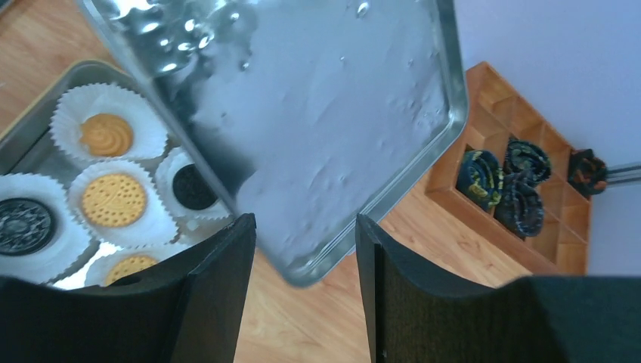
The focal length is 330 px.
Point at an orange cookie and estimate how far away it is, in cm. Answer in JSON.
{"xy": [107, 132], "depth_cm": 29.4}
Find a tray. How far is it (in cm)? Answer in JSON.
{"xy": [363, 73], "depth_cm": 18.6}
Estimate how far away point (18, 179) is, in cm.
25.2
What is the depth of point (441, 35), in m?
0.21
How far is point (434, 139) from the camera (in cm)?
23.9
